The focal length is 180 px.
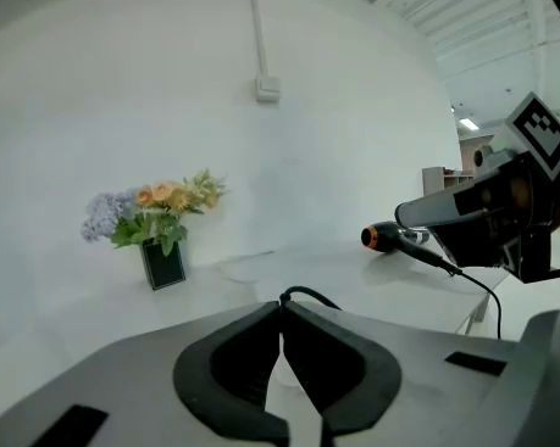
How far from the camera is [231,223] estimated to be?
0.594 meters

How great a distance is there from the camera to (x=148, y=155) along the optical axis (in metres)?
0.472

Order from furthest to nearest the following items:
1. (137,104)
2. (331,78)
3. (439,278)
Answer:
(331,78)
(137,104)
(439,278)

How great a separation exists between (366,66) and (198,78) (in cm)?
91.0

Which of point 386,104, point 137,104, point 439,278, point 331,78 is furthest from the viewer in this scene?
point 386,104

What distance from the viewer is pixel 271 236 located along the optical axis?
65.2cm

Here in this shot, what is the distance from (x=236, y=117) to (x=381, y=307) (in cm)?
66.8

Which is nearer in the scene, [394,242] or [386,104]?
[394,242]

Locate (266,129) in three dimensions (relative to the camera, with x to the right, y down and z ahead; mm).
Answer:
(-48, -335, 607)

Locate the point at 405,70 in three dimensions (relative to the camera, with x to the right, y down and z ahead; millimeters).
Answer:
(927, -1119, 935)

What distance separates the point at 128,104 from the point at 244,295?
677 millimetres

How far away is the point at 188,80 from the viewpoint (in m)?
0.486

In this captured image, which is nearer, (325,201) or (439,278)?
(439,278)

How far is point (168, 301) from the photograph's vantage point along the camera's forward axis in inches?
14.23

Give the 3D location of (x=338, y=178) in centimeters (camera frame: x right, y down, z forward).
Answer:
(24.7, -18.9, 74.0)

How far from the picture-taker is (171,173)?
0.507m

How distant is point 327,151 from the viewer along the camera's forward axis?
27.91 inches

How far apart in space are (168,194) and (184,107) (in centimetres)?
38.8

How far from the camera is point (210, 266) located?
0.559m

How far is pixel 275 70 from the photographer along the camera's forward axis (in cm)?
59.4

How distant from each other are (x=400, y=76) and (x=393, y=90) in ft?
0.767

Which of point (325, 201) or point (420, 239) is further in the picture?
point (325, 201)

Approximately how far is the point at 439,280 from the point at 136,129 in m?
0.911
